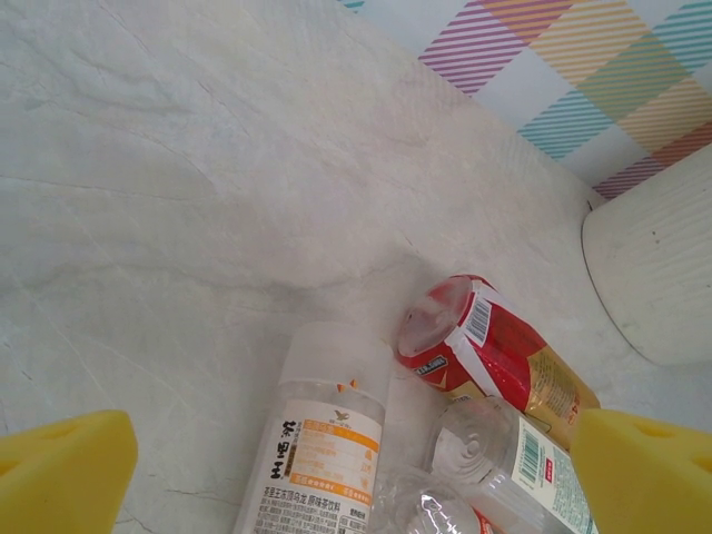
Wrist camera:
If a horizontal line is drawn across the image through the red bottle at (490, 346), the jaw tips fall below it.
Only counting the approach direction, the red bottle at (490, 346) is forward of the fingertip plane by 146 millimeters.
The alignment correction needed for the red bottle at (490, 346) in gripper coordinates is 84 millimeters right and 84 millimeters down.
